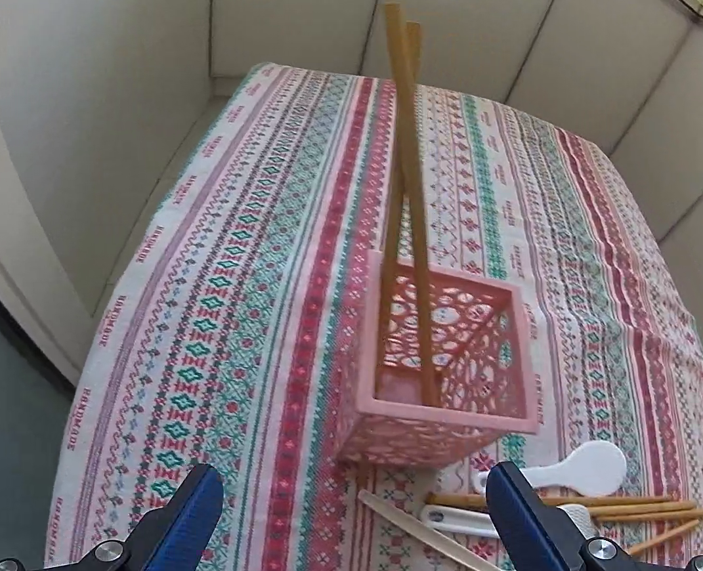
- Which is closer to the camera if you compare pixel (239, 411) and pixel (629, 393)?
= pixel (239, 411)
- Work out how far pixel (83, 115) is from the camera's viewpoint. Give it in centimeters. Just the number.
= 45.9
- How far away does pixel (214, 190) sit from the point where this was shot in centimeters? Just the number.
= 34.9
- Which is the far one, pixel (654, 247) or pixel (177, 80)?
= pixel (177, 80)
- Estimate the camera's range to pixel (442, 495). Give it in centimeters. Just the number.
= 21.8
- Work out how far pixel (83, 115) is from pixel (629, 393). Give it in centimeters. Just the number.
= 74.9
